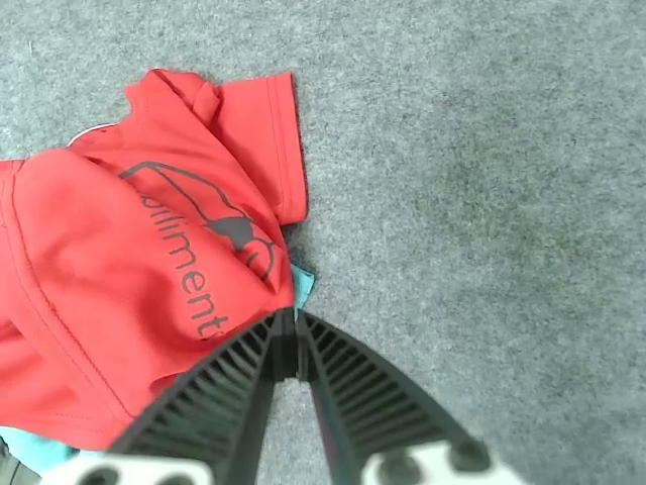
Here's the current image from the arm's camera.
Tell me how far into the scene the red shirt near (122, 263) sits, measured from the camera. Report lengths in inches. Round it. ~8in
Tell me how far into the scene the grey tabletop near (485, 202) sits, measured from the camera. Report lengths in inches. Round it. ~11in
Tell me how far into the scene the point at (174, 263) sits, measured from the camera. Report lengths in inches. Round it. ~9in
